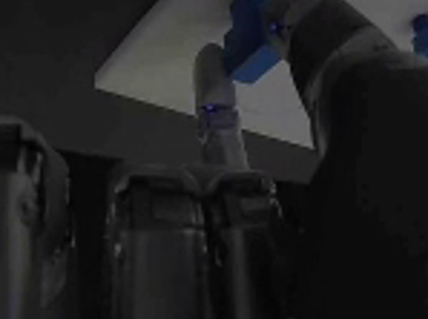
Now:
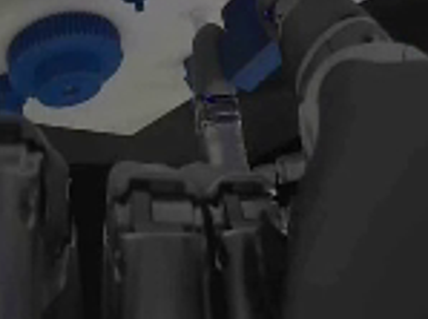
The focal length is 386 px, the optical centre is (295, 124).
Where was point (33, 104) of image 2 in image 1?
hidden
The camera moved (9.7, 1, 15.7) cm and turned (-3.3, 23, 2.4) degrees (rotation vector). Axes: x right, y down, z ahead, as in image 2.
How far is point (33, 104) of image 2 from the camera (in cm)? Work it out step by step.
Match in image 1: hidden, so can't triangulate
Depth by eye ~ 22.5 cm
